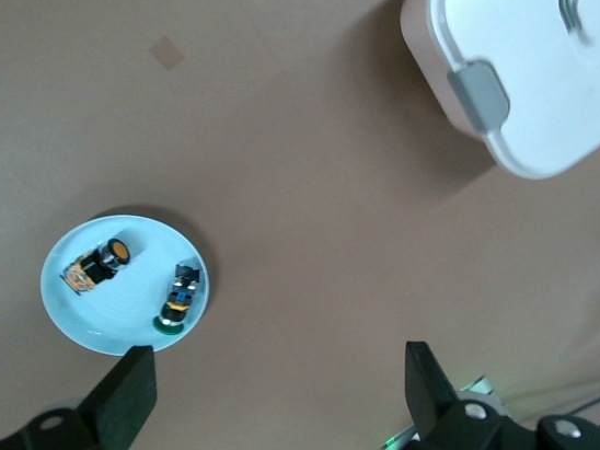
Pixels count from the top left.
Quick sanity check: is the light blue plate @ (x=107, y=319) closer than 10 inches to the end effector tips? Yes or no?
no
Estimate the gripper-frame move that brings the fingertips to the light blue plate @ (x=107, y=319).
left by 9.4 inches / down by 4.9 inches / forward by 13.6 inches
